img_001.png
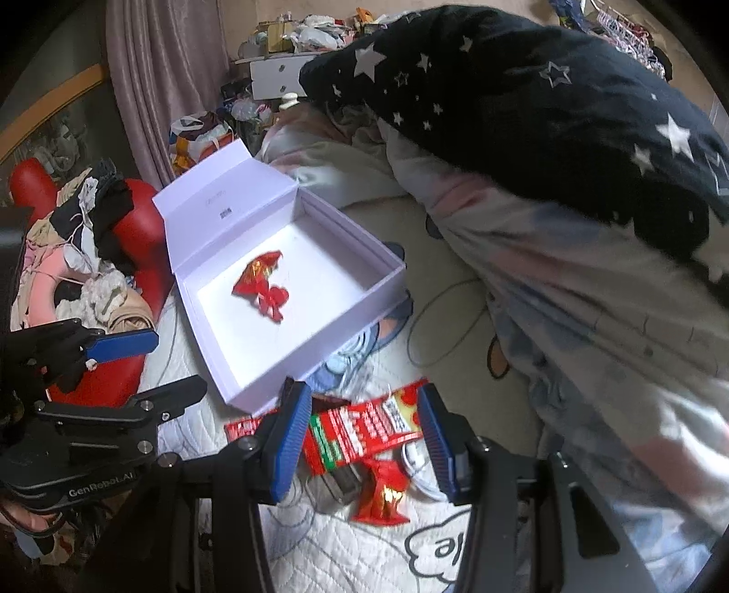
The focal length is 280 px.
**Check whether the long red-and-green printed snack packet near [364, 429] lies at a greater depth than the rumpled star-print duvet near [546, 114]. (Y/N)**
Y.

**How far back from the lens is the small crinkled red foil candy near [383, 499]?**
Roughly 0.208 m.

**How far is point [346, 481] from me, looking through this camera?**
Roughly 0.229 m.

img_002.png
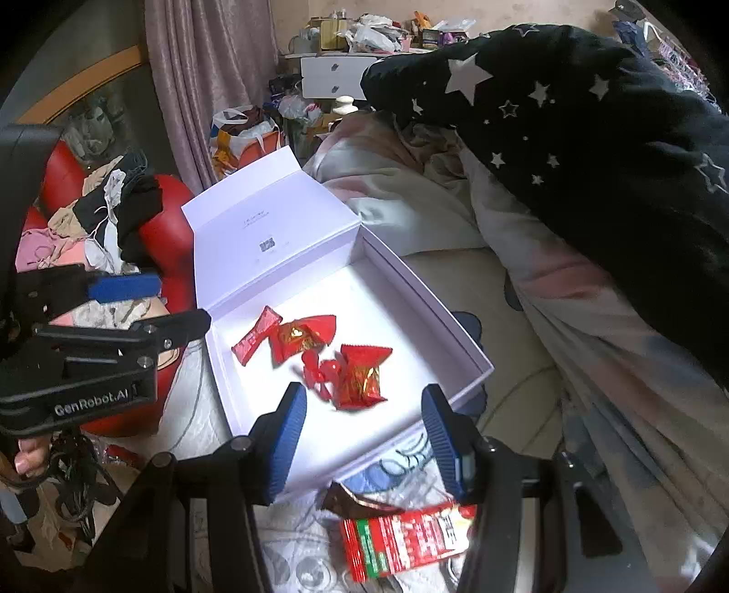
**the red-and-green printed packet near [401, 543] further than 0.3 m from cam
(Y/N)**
N.

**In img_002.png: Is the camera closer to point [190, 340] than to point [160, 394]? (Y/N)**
Y.

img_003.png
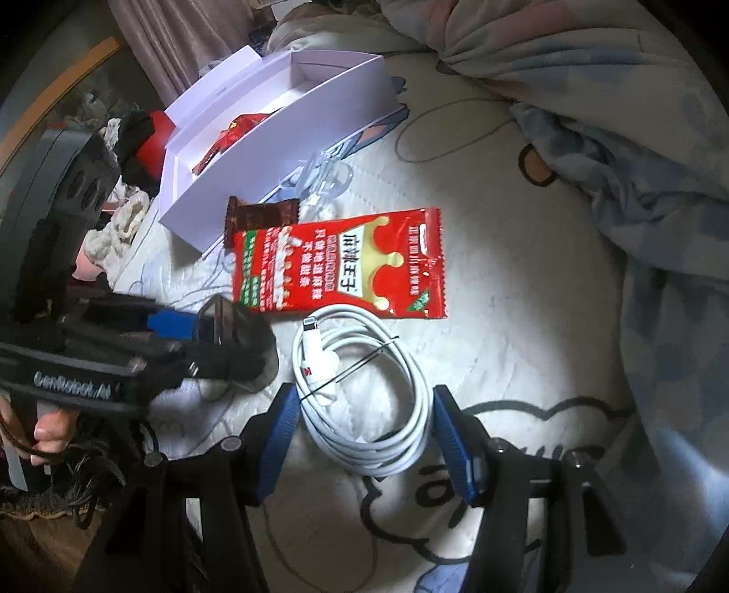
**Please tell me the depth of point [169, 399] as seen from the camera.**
Roughly 0.178 m.

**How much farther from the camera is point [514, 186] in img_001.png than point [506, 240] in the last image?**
0.056 m.

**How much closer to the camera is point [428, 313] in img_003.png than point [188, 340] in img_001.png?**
0.188 m.

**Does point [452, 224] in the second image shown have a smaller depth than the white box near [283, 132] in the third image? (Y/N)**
N.

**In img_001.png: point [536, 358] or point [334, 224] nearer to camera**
Point [536, 358].

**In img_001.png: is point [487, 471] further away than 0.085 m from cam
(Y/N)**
N.

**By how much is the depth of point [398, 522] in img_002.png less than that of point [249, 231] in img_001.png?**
0.182 m.

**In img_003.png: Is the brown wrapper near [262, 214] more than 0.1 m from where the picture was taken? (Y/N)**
Y.

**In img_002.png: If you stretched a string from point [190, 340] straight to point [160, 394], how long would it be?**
Roughly 0.556 m.

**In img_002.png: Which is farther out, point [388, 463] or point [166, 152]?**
Point [166, 152].

